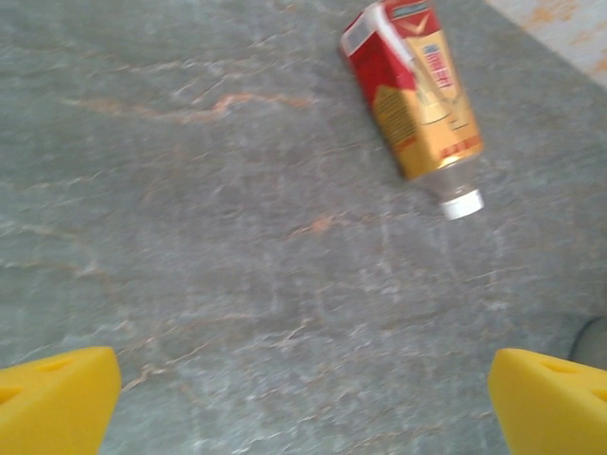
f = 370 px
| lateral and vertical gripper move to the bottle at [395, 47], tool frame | 7 cm right, 7 cm up |
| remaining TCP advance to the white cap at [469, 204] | 21 cm |
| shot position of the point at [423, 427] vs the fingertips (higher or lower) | lower |
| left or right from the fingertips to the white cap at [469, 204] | right |
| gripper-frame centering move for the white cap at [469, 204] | 13 cm right, 4 cm down |
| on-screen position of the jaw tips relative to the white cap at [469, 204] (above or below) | below |
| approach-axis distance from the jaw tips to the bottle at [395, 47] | 24 cm |
